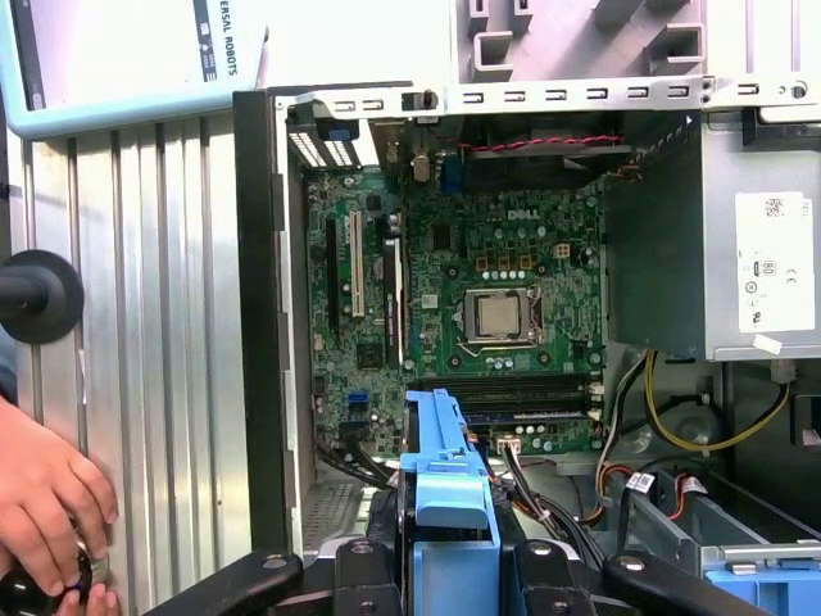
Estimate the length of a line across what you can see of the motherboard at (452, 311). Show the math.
Real size ≈ 24.2 cm
Edges: (312, 313), (601, 310)
Size in the image = √((601 − 312)² + (313 − 310)²) = 289 px
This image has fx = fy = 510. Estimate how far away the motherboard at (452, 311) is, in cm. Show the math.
Depth = focal length × real size / size in the image = 510 × 24.2 / 289 = 42.7 cm
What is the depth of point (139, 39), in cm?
41.2
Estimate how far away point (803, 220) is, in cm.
28.1
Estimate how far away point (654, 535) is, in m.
0.334
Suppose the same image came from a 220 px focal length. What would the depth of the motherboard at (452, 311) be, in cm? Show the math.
Depth = focal length × real size / size in the image = 220 × 24.2 / 289 = 18.4 cm
